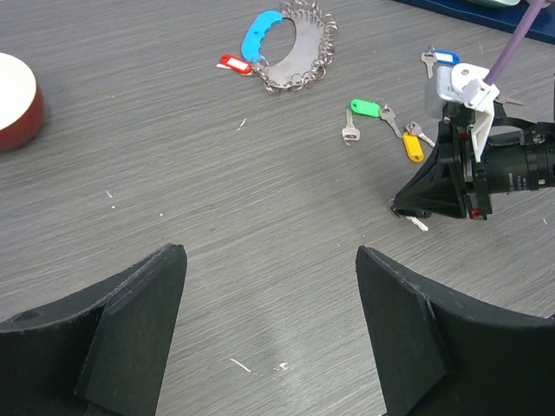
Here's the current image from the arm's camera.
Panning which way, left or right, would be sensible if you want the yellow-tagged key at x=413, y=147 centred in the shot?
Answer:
right
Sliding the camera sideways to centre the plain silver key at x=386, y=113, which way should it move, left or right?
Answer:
right
